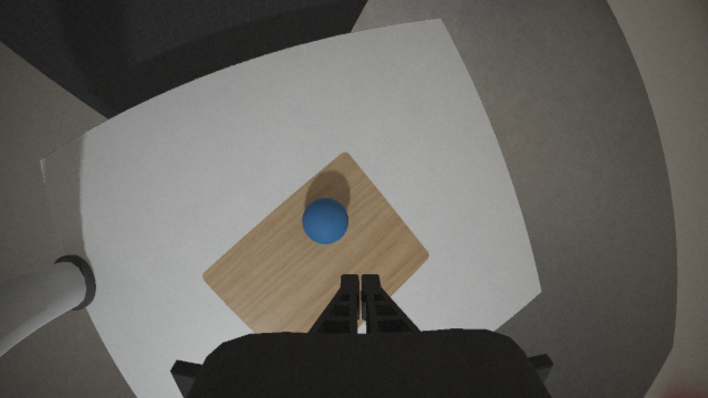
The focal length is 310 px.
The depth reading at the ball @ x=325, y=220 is 41.6 centimetres.
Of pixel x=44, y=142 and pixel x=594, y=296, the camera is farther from pixel x=594, y=296.
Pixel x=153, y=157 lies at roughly 41.2 centimetres from the camera.
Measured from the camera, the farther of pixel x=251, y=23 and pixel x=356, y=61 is pixel x=251, y=23.
